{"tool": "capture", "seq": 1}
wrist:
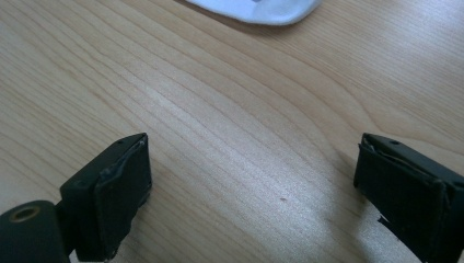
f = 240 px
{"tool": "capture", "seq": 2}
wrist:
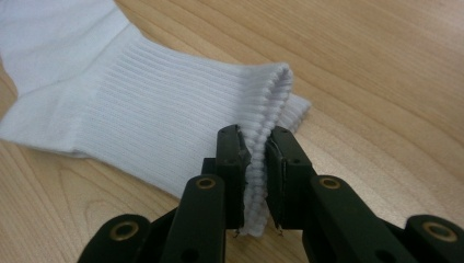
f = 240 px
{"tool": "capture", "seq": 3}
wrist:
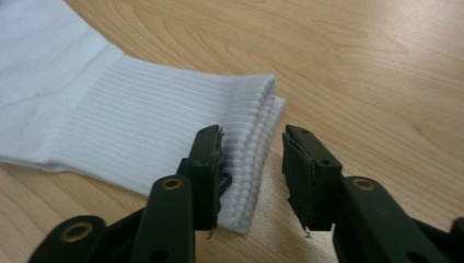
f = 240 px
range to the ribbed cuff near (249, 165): 0.091m.
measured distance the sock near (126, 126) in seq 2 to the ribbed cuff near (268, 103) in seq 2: 0.068m.
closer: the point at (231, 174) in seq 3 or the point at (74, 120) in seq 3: The point at (231, 174) in seq 3.
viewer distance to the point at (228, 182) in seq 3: 0.089m.
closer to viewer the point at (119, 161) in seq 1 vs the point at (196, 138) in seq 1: The point at (119, 161) in seq 1.
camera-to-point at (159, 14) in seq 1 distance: 0.142m.
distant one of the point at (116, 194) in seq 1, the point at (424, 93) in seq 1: The point at (424, 93) in seq 1.
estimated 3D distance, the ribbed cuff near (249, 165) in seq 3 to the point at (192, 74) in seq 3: 0.069m.
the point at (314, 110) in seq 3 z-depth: 0.132m.
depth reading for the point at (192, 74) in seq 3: 0.136m.
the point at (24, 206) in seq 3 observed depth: 0.120m.
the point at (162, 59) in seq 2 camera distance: 0.133m.
